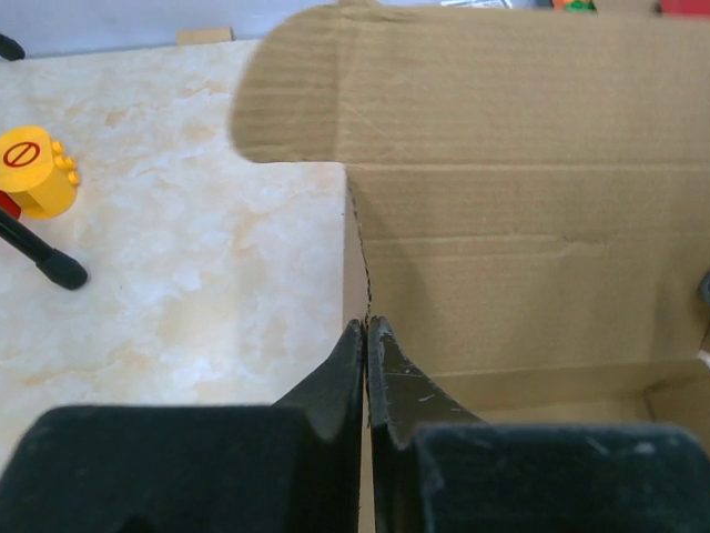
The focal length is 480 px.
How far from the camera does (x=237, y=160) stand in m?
0.37

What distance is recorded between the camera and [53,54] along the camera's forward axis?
464mm

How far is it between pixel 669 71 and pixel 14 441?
1.159 feet

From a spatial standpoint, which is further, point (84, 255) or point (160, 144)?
point (160, 144)

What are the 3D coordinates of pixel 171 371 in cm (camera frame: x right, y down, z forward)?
(-10.8, 6.2, 28.5)

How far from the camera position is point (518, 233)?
0.589 ft

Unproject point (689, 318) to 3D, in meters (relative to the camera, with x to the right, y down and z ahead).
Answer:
(0.151, 0.023, 0.209)

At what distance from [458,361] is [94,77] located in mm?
408

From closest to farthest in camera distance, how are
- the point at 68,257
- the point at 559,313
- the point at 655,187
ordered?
the point at 655,187 → the point at 559,313 → the point at 68,257

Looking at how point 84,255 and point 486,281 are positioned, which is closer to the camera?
point 486,281

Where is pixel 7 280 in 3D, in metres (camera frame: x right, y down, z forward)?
(-0.229, 0.009, 0.320)

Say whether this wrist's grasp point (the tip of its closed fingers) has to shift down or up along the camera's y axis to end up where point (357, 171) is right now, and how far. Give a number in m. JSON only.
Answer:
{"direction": "up", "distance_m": 0.051}

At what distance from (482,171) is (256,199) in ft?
0.71

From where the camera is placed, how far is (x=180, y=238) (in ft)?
1.10

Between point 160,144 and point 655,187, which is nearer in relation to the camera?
point 655,187

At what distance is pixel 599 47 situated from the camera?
0.15m

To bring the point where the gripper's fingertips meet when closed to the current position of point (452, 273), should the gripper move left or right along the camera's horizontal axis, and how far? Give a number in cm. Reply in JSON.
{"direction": "right", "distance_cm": 3.3}

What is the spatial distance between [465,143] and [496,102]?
0.054 feet

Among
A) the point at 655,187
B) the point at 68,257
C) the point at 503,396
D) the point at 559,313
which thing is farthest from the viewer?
the point at 68,257

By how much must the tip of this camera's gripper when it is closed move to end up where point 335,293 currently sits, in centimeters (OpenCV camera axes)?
(-1.7, -0.2, 16.0)

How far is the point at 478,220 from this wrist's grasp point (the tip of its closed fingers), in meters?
0.06

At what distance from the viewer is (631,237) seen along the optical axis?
18.5 centimetres

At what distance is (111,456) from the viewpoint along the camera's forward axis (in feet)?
0.11

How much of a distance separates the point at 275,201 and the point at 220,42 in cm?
20.2

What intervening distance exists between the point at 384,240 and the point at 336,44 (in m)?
0.07

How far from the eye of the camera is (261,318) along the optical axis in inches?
11.87

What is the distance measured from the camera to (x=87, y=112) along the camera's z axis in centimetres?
40.2
